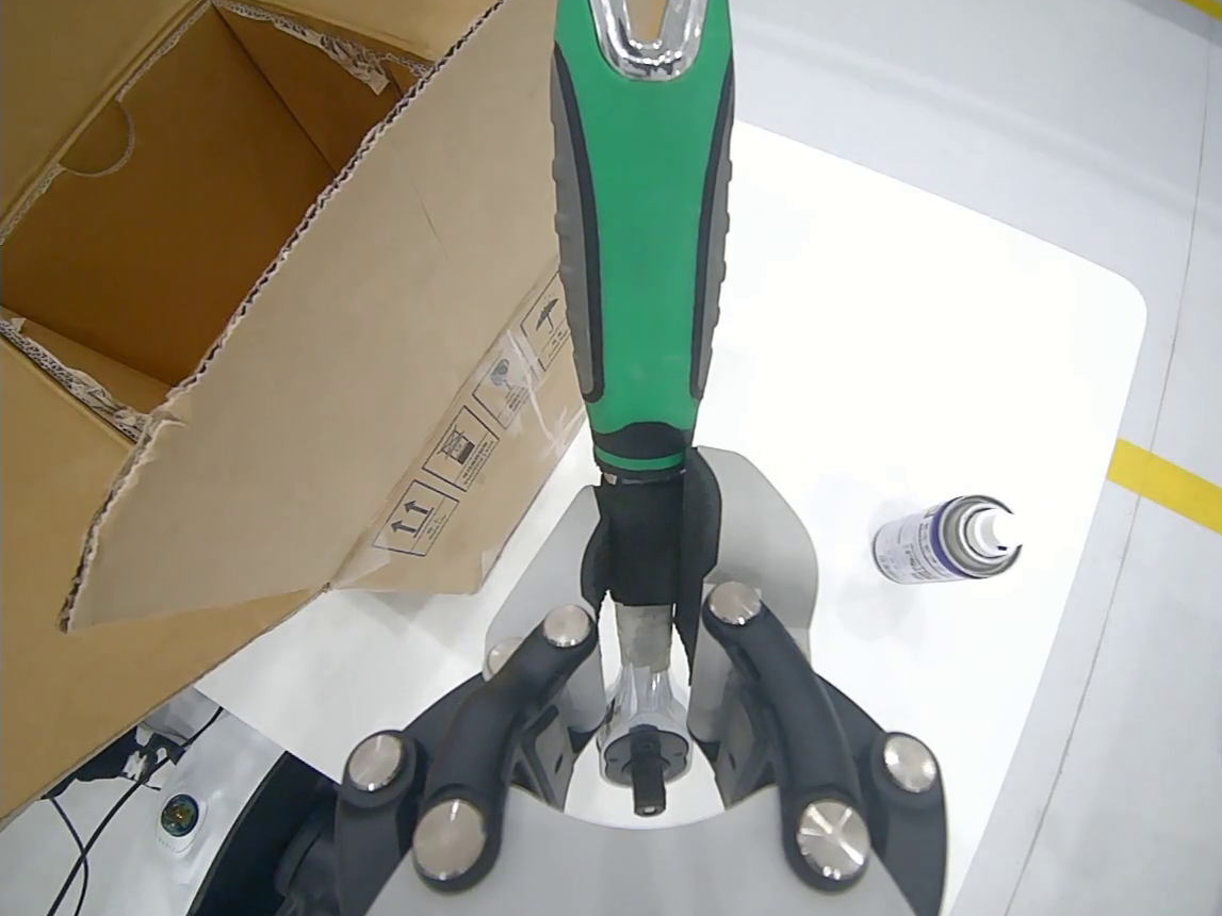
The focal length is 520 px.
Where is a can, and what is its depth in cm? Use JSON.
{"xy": [944, 542], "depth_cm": 26.6}
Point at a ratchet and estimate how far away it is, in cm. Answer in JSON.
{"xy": [646, 222], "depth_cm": 8.0}
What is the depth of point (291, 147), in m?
0.37
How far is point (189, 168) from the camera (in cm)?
32.1
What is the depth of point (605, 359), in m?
0.09
